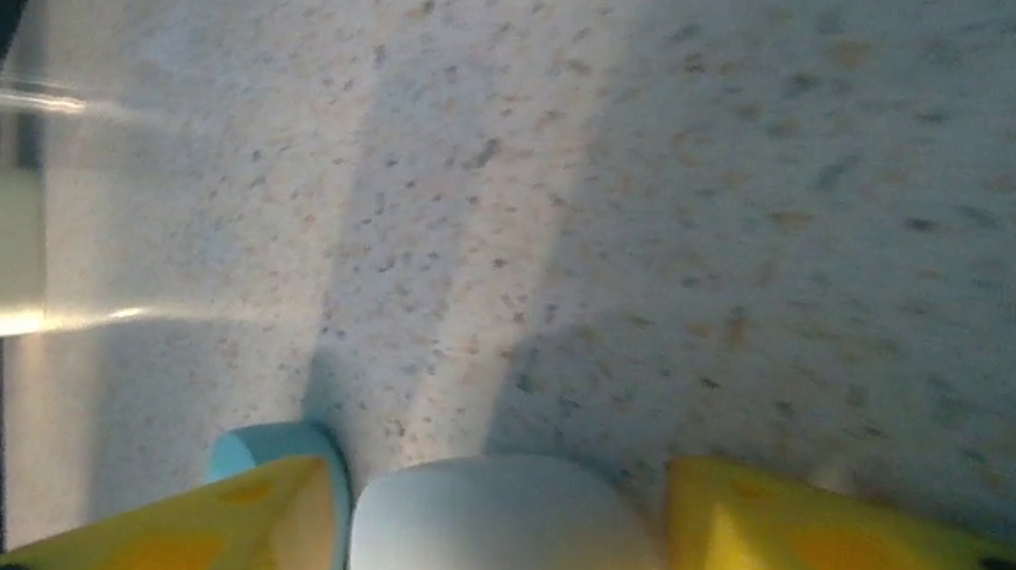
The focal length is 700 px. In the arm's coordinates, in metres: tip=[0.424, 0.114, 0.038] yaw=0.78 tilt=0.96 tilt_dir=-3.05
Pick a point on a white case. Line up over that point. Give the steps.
White case: pixel (503, 563)
Going straight down, the gripper lands at: (535, 482)
Error right in the picture ≈ 0.001 m
Error up in the picture ≈ -0.009 m
Picture right, in the arm's axes = (cos(yaw), sin(yaw)) = (cos(0.78), sin(0.78)) = (0.711, 0.703)
Picture up, in the arm's axes = (-sin(yaw), cos(yaw)) = (-0.703, 0.711)
Move = error right * picture right + error up * picture up = 0.001 * (0.711, 0.703) + (-0.009) * (-0.703, 0.711) = (0.007, -0.006) m
Target = tip + move = (0.424, 0.114) + (0.007, -0.006) = (0.431, 0.108) m
Length of the move = sqrt(0.007^2 + (-0.006)^2) = 0.009 m
Already lined up (within 0.02 m)? 0.009 < 0.02, so yes
